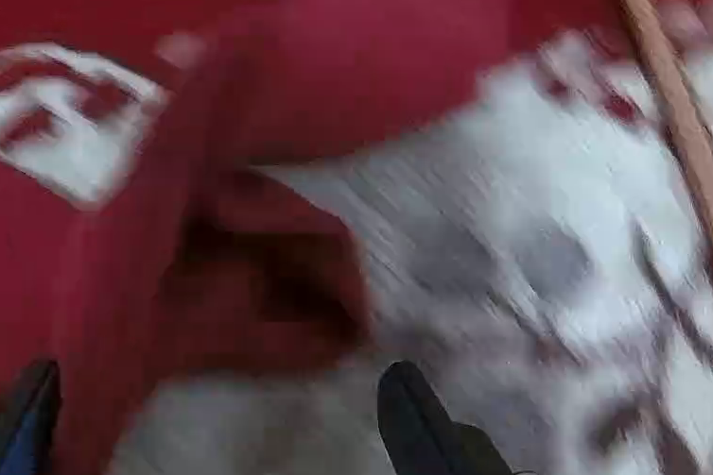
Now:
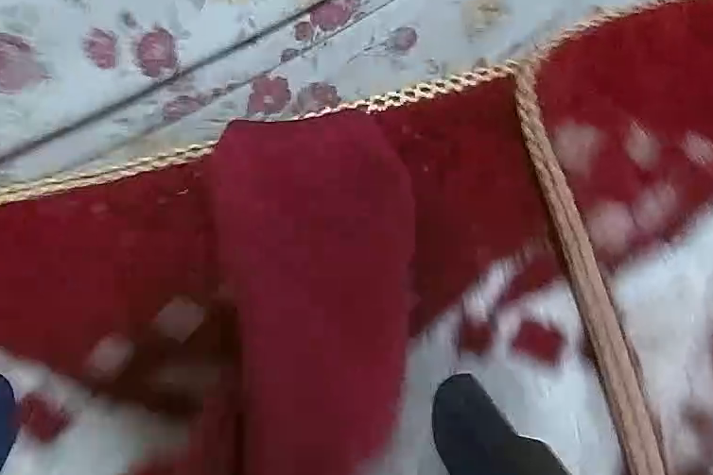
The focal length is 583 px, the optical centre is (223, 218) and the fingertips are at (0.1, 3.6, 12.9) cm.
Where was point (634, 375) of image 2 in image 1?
[709, 151]
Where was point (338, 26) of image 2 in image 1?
out of view
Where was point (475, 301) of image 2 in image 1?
[552, 58]
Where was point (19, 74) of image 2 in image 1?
out of view
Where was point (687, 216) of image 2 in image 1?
out of view
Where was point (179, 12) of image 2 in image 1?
out of view
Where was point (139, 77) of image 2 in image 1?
out of view
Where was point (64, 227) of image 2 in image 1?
out of view
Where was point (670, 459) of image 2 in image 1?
out of view
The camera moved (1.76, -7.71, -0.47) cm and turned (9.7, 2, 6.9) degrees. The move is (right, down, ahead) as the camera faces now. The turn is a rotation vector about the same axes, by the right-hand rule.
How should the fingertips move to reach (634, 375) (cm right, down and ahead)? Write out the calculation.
Same point in image 1: (709, 151)
Lens distortion: too large to triangulate
Depth ≈ 17.2 cm
Right of the camera ≈ 15.3 cm
Down from the camera ≈ 5.9 cm
From the fingertips = (right, down, depth) - fingertips = (15.3, 5.9, 17.2) - (0.1, 3.6, 12.9) = (15.2, 2.3, 4.3) cm
Between the fingers? no
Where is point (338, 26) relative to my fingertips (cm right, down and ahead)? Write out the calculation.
Same point in image 1: out of view, so can't triangulate
Depth ≈ 25.7 cm
Right of the camera ≈ 5.3 cm
Down from the camera ≈ -8.9 cm
From the fingertips = (right, down, depth) - fingertips = (5.3, -8.9, 25.7) - (0.1, 3.6, 12.9) = (5.2, -12.5, 12.8) cm
Between the fingers? no
